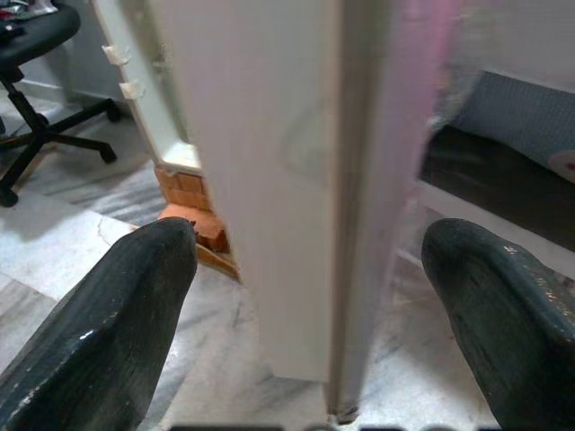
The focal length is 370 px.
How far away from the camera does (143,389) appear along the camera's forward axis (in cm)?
7.2

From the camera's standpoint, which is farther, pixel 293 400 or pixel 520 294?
pixel 293 400

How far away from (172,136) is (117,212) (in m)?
0.395

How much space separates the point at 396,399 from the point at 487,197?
1.453ft

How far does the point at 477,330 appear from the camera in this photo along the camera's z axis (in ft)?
0.243

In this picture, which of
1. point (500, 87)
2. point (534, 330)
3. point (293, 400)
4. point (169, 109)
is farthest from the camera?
point (169, 109)

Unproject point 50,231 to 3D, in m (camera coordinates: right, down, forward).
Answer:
(-0.756, 0.047, 1.148)

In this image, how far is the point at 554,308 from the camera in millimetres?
61

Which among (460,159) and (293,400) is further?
(293,400)

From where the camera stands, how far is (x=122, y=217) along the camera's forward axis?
3.805 ft

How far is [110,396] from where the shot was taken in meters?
0.061

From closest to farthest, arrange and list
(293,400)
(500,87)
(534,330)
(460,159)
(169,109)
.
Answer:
1. (534,330)
2. (500,87)
3. (460,159)
4. (293,400)
5. (169,109)

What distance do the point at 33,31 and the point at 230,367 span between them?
1083 millimetres

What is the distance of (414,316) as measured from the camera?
0.849 m

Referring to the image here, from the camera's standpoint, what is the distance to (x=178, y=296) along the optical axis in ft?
0.294

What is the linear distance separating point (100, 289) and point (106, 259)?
13 millimetres

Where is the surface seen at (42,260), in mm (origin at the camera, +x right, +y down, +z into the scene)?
(-727, 130, 1068)

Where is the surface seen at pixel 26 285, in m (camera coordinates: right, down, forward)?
(-0.732, 0.193, 1.011)

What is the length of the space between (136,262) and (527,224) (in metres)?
0.570

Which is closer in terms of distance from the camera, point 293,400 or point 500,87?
point 500,87

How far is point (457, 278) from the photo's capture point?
80 millimetres

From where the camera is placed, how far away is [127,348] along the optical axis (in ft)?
0.205

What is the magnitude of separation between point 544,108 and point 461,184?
0.533 ft
